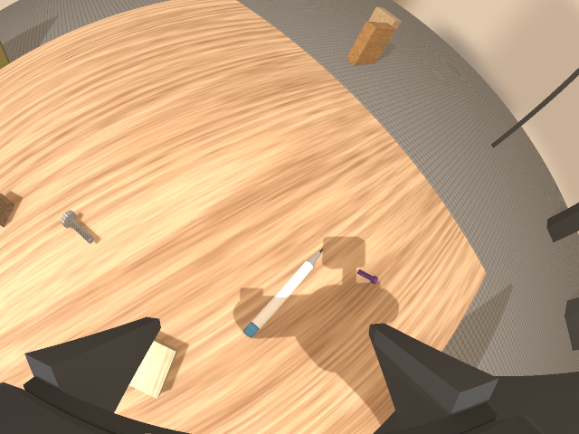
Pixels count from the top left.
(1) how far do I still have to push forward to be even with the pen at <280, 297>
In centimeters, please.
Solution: Roughly 13.0 centimeters
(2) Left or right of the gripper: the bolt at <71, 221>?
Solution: Left
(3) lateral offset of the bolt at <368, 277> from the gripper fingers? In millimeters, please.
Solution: Right by 105 millimeters
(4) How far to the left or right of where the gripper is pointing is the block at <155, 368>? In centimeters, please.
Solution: Left by 9.8 centimeters
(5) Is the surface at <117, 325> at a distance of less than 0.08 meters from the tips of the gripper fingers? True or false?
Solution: False
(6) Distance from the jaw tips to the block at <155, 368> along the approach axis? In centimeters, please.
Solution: Roughly 6.1 centimeters
